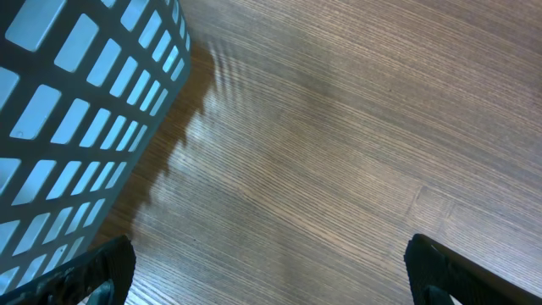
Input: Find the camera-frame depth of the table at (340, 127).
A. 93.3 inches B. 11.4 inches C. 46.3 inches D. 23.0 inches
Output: B. 11.4 inches
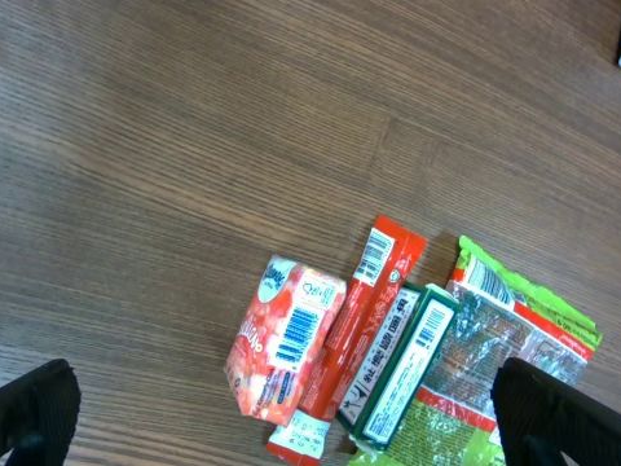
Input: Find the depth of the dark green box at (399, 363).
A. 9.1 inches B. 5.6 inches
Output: A. 9.1 inches
